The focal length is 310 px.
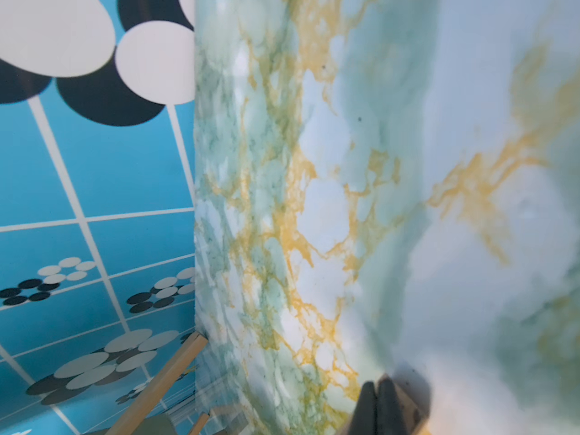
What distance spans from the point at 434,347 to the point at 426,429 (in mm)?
32

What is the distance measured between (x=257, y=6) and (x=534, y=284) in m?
0.13

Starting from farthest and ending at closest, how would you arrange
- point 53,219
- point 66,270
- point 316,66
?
point 66,270
point 53,219
point 316,66

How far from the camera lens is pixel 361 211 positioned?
100mm

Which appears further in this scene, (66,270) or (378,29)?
(66,270)

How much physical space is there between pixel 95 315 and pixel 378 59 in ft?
1.41

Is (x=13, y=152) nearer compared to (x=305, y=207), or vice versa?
(x=305, y=207)

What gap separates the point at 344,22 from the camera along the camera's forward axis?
0.09 meters

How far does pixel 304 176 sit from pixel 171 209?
0.746 feet

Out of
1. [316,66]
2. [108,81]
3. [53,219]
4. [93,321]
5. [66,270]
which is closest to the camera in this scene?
[316,66]

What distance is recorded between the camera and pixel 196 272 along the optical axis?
33.1cm

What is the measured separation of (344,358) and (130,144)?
0.707 feet

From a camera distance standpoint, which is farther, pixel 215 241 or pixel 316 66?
pixel 215 241

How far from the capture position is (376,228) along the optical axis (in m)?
0.10

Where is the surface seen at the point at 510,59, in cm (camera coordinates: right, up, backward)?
(4.3, 2.9, -5.3)

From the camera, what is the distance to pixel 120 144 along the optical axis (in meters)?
0.26

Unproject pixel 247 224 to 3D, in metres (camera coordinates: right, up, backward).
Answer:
(-0.023, -0.004, -0.193)

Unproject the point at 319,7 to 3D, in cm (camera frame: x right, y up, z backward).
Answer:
(1.0, 6.1, -9.7)

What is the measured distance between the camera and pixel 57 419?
1.948ft

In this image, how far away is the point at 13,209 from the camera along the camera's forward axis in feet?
0.89

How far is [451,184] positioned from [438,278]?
0.03 meters

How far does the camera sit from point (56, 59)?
208mm

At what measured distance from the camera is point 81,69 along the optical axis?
215 millimetres
